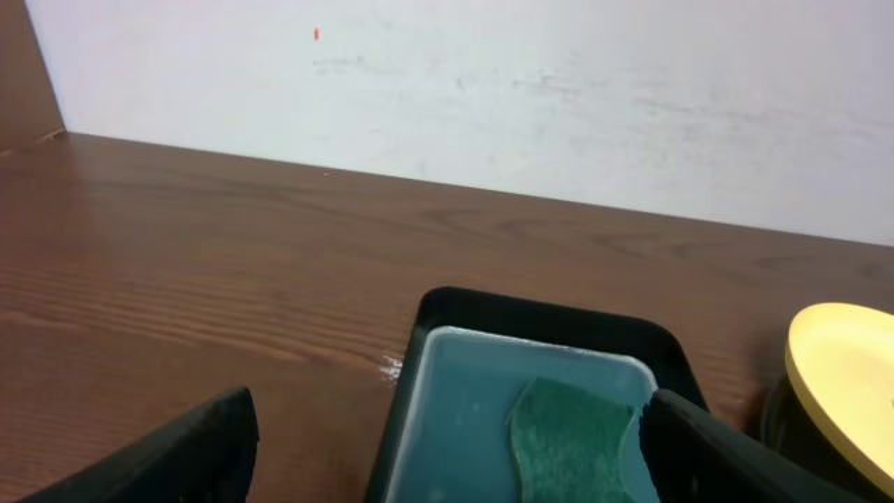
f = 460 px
<question>What translation of the gripper, in its own frame, lands the fingertips on the green sponge seen at [569, 425]? Use a full sentence.</question>
<answer>The displacement from the fingertips to the green sponge seen at [569, 425] in the end-effector frame is 6.9 centimeters to the right, 13.2 centimeters down and 12.0 centimeters forward.</answer>
